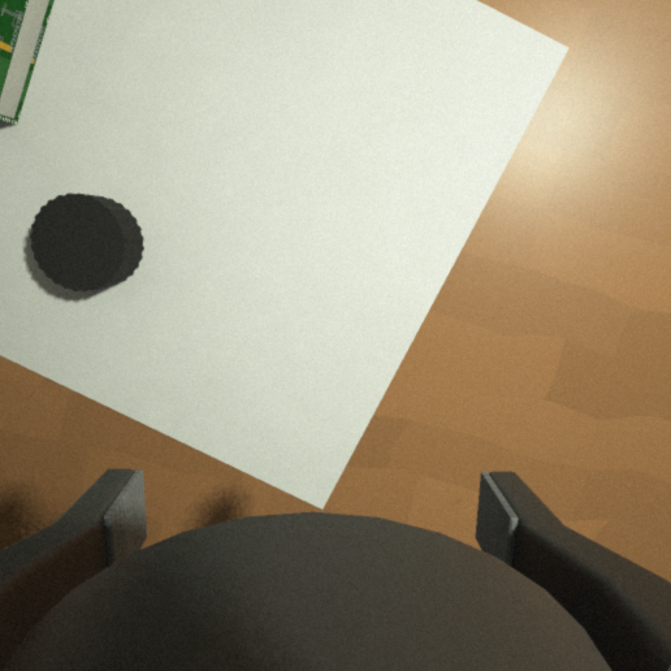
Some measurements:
What is the true 3D distance from the spot at pixel (596, 316) to the cap @ (86, 242)? Roughly is fine.
Answer: Around 0.29 meters
Give me the direct distance from the spot at pixel (604, 531) to the spot at pixel (442, 515). Roughly is fine.
Answer: Around 0.10 meters
Estimate the distance between the camera and the spot at pixel (181, 102). Roughly is fine.
Answer: Around 0.29 meters
Is the spot at pixel (444, 68) less than 0.51 meters out from the lens? (yes/no)
Answer: Yes
Work out how far the spot at pixel (8, 393) is from the spot at pixel (238, 112). Roughly is fine.
Answer: Around 0.22 meters
the cap @ (86, 242) further than 0.12 meters from cam
(yes/no)
Answer: Yes
